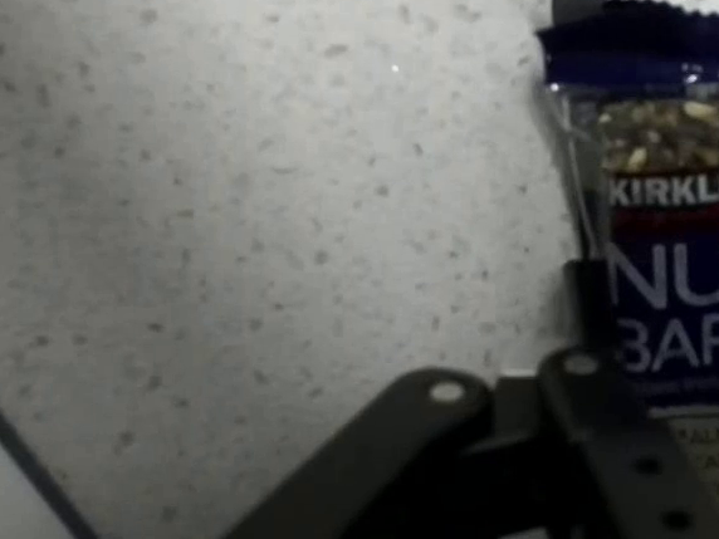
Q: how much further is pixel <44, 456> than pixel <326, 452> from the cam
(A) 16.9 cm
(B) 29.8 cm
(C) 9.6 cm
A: C
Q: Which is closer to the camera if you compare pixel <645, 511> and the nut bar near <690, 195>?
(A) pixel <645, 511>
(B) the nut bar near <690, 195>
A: A
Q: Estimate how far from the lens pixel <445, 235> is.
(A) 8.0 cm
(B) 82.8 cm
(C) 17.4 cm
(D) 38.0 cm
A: C
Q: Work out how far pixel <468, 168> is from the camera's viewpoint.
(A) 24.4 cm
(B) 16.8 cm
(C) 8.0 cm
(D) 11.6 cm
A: B
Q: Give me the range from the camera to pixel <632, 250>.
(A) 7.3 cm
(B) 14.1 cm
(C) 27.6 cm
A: B
